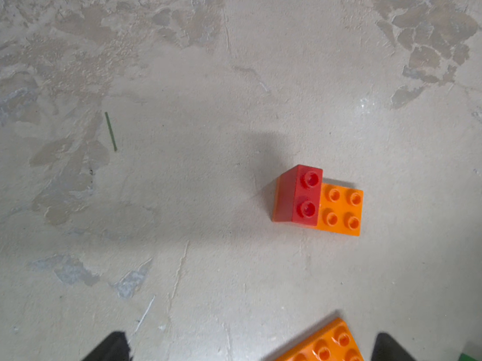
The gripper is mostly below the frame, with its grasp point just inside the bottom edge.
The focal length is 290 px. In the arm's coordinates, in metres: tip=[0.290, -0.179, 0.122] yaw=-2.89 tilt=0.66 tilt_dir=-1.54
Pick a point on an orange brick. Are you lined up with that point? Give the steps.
Orange brick: pixel (324, 359)
Going straight down, the gripper lands at: (226, 292)
Offset right in the image ≈ 0.064 m
Offset up in the image ≈ -0.039 m
Image right, in the arm's axes = (cos(yaw), sin(yaw)) = (cos(-2.89), sin(-2.89)) = (-0.969, -0.249)
Image up, in the arm's axes = (-sin(yaw), cos(yaw)) = (0.249, -0.969)
Move = offset right × image right + offset up × image up = 0.064 × (-0.969, -0.249) + (-0.039) × (0.249, -0.969) = (-0.072, 0.022) m
New position = tip + move = (0.290, -0.179) + (-0.072, 0.022) = (0.218, -0.157) m
Distance to move = √((-0.072)² + 0.022²) = 0.075 m
Lined up (within 0.02 m)? 0.075 ≥ 0.02, so no
